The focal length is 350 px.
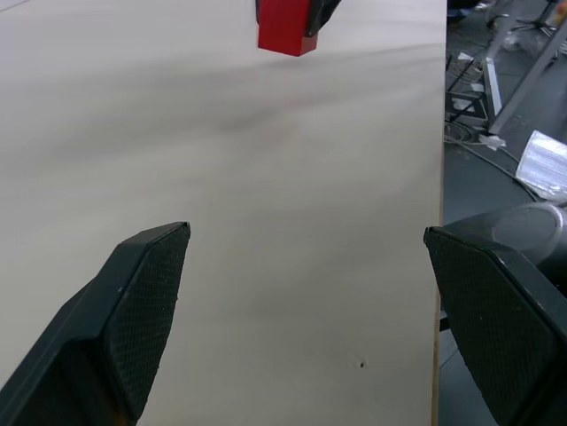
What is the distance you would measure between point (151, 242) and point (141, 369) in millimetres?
26

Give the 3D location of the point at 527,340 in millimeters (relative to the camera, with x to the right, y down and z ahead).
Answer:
(44, 23, 63)

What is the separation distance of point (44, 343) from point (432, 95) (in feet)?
0.969

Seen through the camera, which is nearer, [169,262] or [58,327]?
[58,327]

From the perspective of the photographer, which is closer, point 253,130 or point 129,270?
point 129,270

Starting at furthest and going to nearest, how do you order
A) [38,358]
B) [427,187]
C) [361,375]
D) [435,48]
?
[435,48]
[427,187]
[361,375]
[38,358]

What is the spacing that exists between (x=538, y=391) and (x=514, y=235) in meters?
0.348

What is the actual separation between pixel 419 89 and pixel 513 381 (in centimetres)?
26.4

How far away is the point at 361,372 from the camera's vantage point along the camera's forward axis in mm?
122

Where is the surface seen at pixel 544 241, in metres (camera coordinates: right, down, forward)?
(0.257, 0.027, 0.339)

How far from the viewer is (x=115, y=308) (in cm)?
6.0

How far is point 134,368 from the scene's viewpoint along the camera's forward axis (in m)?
0.066

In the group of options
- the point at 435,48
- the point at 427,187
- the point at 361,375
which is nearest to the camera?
the point at 361,375

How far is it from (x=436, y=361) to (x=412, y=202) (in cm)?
8.7

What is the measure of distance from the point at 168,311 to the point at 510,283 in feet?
0.244

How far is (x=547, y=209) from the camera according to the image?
14.20 inches

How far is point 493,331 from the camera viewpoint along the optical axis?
0.071 m

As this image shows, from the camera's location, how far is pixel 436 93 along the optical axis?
0.918 ft

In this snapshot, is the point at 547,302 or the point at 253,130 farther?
the point at 253,130

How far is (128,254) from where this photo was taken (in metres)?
0.072

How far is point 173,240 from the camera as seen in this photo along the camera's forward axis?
89 mm

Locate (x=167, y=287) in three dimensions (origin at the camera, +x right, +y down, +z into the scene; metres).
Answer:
(-0.028, 0.018, 0.083)

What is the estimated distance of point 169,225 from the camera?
0.097m
